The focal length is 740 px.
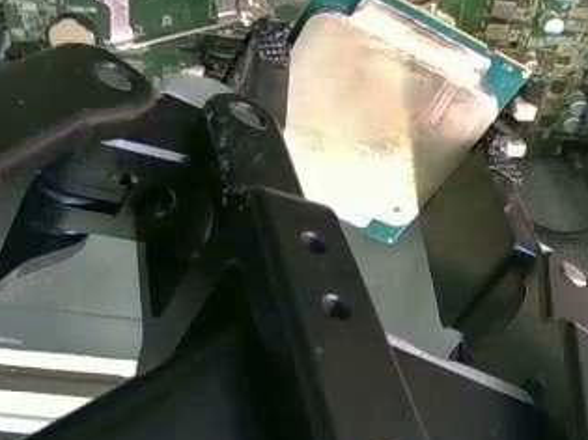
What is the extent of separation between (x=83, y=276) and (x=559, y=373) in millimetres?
203

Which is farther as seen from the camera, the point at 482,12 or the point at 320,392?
the point at 482,12

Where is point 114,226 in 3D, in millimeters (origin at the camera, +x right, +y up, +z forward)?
(-25, -1, 104)

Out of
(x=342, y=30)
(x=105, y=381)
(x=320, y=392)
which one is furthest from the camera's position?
(x=105, y=381)

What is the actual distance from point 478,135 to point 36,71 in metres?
0.086

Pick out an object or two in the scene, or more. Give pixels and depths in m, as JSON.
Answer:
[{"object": "cpu", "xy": [381, 120], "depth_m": 0.144}]

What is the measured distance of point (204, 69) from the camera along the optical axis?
32.3 cm

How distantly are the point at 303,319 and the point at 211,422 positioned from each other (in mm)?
13

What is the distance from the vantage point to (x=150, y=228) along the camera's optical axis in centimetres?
10.8

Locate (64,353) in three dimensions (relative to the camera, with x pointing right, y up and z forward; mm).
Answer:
(-70, -41, 233)

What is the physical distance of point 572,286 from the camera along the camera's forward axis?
0.114m

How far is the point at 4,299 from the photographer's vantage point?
9.90 inches

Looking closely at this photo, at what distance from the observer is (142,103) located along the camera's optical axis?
102 millimetres

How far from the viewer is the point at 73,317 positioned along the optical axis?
0.807ft

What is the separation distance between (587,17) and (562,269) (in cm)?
22.6

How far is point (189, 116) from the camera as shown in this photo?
4.53 inches

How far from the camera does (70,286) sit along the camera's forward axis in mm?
260

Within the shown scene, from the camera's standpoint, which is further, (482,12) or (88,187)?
(482,12)
